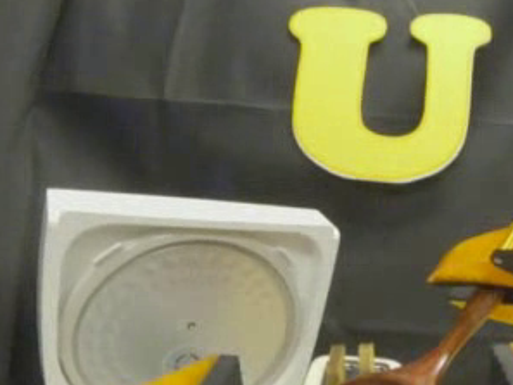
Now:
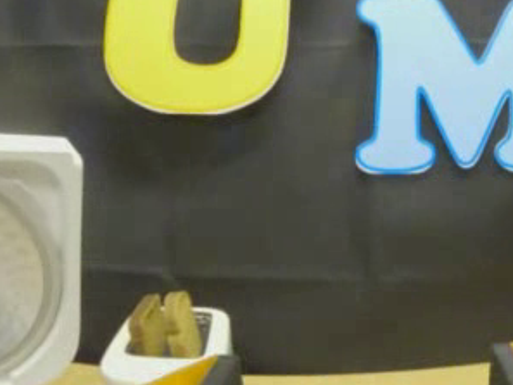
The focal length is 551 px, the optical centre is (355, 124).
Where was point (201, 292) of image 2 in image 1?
[379, 345]
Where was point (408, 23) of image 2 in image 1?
out of view
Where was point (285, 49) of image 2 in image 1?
[466, 125]
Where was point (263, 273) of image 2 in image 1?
[430, 330]
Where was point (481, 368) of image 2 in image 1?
out of view
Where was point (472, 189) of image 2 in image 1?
out of view
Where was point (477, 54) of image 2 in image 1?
out of view
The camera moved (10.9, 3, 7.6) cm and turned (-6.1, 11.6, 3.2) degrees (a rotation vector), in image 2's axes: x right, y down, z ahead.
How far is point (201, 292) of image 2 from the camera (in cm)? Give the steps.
Same point in image 1: (379, 345)
Lens distortion: too large to triangulate
Depth by eye ~ 81.8 cm
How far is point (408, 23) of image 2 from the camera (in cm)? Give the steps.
Same point in image 1: out of view, so can't triangulate
Depth by eye ~ 85.8 cm
